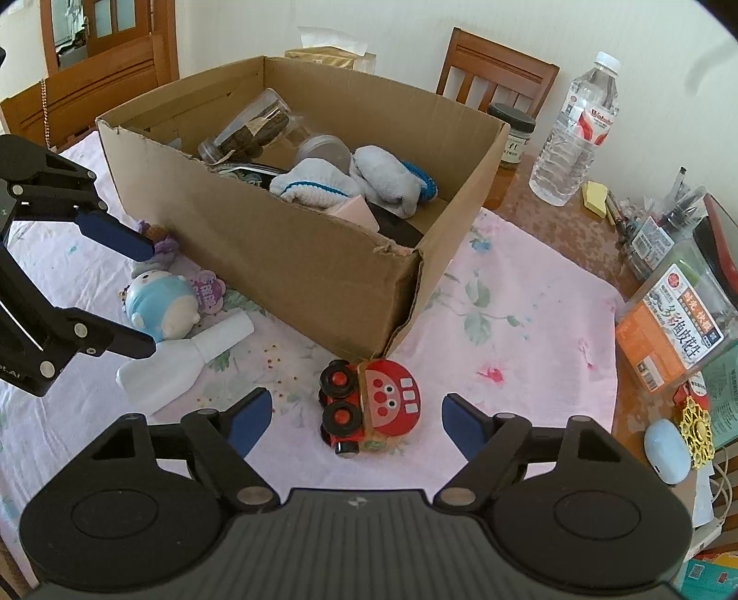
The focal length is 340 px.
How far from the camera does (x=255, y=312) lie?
224 millimetres

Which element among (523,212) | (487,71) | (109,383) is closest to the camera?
(109,383)

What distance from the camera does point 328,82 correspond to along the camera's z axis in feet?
0.970

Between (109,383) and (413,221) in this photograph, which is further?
(413,221)

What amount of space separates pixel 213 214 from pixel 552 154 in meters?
0.391

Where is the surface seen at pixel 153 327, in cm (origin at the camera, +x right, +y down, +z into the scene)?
(-11.7, 0.6, 17.2)

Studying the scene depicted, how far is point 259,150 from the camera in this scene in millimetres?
287

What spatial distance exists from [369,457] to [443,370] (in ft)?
0.247

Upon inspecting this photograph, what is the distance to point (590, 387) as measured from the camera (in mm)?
219

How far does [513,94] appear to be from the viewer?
2.967 ft

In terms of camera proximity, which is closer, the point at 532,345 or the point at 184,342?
the point at 184,342

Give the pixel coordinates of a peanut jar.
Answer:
(674, 323)

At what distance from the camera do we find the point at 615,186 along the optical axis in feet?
3.007

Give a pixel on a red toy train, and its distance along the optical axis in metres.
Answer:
(369, 406), 0.169 metres

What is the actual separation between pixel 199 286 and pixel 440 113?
251 millimetres

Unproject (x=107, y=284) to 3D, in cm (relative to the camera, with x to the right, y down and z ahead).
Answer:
(-20.1, -2.6, 22.2)

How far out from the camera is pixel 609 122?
0.271 metres

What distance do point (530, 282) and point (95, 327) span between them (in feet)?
1.038

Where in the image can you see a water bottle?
(577,129)

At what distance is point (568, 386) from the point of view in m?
0.218
